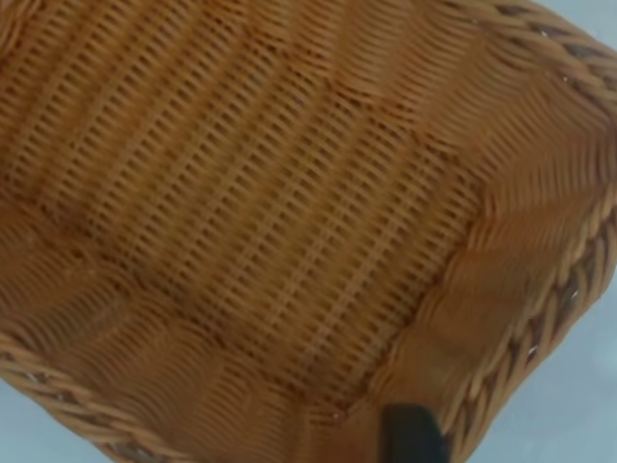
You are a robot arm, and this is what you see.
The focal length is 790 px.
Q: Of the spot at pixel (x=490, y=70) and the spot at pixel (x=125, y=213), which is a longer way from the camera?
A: spot at pixel (x=125, y=213)
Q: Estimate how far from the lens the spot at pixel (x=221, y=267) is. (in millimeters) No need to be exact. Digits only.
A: 344
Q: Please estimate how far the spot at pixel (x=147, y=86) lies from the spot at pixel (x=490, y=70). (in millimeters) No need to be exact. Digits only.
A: 152
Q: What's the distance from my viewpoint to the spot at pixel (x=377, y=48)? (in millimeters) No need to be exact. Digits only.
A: 322
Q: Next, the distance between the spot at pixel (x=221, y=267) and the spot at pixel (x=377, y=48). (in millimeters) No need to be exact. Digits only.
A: 113
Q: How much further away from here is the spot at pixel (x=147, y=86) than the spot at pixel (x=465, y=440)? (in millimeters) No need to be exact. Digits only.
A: 106
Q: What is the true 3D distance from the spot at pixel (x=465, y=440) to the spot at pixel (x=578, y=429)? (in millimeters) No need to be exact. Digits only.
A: 111
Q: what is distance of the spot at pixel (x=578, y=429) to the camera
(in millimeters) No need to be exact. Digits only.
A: 338
